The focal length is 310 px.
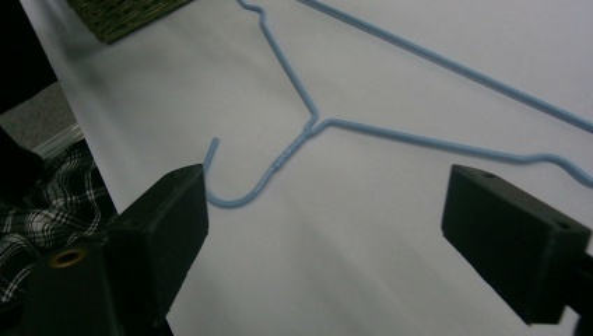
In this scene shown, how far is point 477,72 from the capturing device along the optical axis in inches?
9.07

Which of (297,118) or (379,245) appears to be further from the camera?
(297,118)

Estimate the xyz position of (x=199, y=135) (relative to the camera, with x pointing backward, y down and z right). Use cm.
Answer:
(-23.9, -2.6, -7.6)

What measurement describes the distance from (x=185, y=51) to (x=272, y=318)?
0.804ft

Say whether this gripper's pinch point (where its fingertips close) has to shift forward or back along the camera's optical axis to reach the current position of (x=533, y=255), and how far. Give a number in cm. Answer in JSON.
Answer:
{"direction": "back", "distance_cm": 4.4}

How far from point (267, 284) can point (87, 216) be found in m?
0.225

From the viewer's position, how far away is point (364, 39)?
10.38 inches

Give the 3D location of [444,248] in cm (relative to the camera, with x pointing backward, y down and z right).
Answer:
(-17.6, 4.7, 8.6)

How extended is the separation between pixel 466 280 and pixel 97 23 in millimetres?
369

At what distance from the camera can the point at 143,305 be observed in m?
0.065

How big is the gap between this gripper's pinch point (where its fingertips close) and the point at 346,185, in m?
0.094

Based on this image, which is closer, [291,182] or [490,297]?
[490,297]

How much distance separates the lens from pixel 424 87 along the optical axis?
23.1 cm

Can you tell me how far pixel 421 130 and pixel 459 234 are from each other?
134 mm

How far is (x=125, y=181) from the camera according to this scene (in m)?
0.229

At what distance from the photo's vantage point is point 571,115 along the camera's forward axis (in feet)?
0.663

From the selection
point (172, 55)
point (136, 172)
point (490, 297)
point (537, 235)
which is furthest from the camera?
point (172, 55)

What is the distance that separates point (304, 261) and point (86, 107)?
24.0cm

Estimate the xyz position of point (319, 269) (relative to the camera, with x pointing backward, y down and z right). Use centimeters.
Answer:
(-18.0, 6.0, 1.4)

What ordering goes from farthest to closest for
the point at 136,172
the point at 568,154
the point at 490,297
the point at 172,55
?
the point at 172,55 → the point at 136,172 → the point at 568,154 → the point at 490,297

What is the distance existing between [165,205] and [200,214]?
22mm

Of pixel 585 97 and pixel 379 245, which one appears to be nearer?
pixel 379 245

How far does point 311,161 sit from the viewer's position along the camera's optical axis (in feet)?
0.705

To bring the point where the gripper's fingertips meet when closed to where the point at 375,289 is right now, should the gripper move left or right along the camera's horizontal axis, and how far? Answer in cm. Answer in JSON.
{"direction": "right", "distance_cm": 3.6}

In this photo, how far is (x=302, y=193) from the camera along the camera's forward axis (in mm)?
204

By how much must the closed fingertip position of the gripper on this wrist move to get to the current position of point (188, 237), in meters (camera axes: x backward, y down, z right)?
(0.030, 0.012, -0.038)

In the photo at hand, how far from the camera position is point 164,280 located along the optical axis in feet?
0.223
